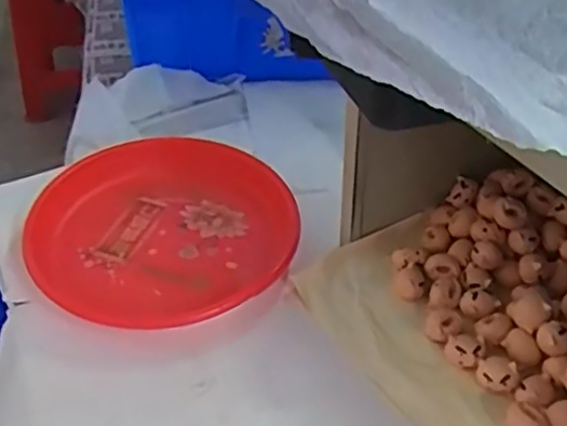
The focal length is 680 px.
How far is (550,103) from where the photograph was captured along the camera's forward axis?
9.62 inches

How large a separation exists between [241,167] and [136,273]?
0.505ft

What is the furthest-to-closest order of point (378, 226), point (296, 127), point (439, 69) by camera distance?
1. point (296, 127)
2. point (378, 226)
3. point (439, 69)

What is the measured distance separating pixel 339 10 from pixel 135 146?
0.528m

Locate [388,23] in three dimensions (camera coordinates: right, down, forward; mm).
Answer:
(32, -57, 205)

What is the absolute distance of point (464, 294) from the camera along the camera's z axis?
0.547 meters

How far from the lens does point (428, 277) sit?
22.34 inches

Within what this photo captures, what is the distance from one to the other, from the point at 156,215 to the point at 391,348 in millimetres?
265

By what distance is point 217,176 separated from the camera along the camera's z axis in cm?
68.0

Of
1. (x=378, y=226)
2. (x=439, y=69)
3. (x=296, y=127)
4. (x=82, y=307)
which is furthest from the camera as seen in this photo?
(x=296, y=127)

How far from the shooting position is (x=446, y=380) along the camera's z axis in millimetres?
504

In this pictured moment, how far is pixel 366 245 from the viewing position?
61.5cm

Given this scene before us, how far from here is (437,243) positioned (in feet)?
1.968

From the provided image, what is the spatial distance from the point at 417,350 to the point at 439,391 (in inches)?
1.47

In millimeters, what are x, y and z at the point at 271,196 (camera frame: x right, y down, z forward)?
(-11, -16, 649)

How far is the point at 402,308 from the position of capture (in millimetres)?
553

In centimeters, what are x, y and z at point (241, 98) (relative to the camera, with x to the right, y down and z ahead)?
(-5.1, -13.9, 83.2)

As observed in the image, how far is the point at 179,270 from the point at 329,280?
5.23 inches

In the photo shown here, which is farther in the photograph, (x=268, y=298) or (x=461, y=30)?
(x=268, y=298)

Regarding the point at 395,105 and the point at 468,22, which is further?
the point at 395,105

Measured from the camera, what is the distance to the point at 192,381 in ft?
1.692

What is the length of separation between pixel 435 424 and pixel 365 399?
5.3cm

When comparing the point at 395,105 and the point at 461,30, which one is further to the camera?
the point at 395,105
